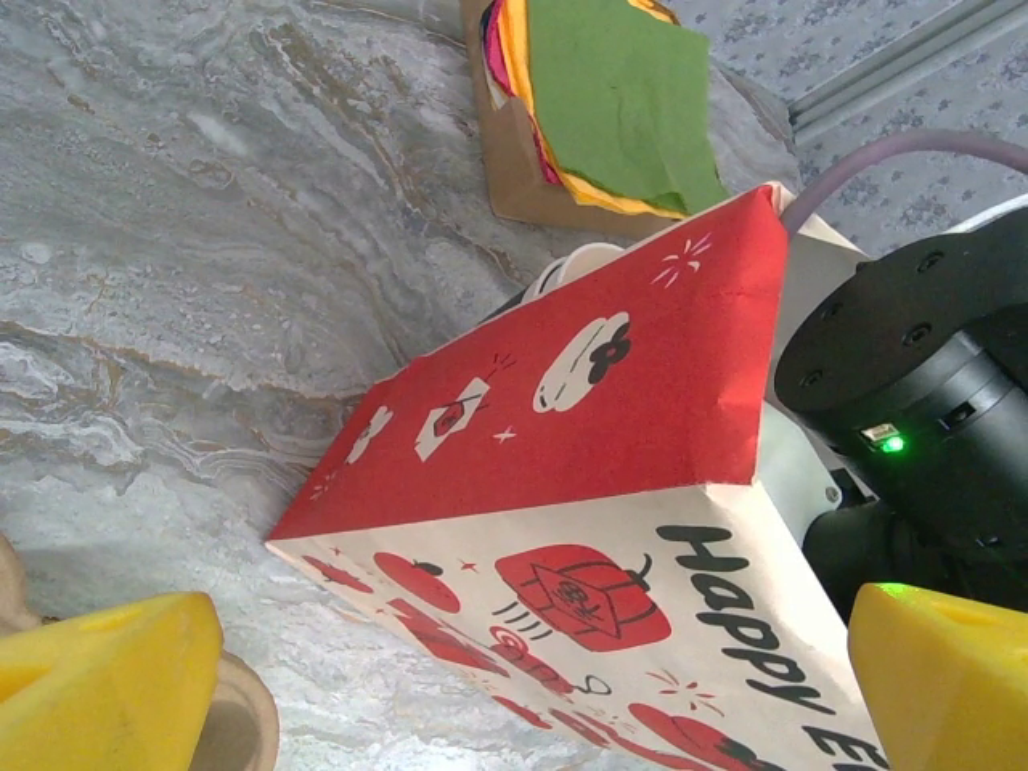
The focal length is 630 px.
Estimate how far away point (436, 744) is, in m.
0.349
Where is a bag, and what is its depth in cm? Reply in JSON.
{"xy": [611, 466], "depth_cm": 13.8}
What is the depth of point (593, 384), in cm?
16.6
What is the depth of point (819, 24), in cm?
71.2
